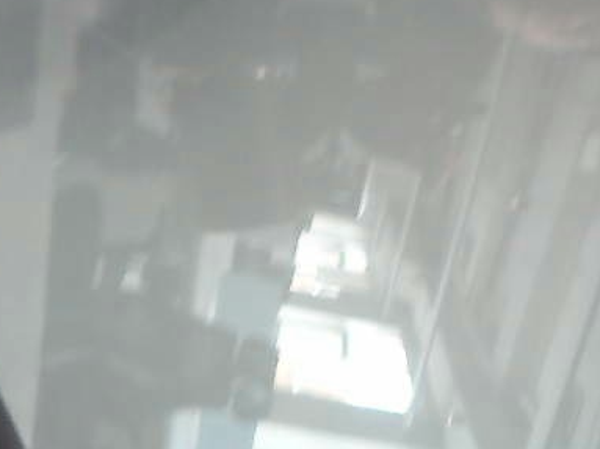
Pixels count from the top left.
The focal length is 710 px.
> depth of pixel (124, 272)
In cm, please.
32.7 centimeters
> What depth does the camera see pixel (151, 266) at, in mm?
326 millimeters
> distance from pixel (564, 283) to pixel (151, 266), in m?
0.196 meters
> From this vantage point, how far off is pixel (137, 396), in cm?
34.6 centimeters
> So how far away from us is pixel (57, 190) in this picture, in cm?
31.6 centimeters
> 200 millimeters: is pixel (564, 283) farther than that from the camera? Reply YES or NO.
YES
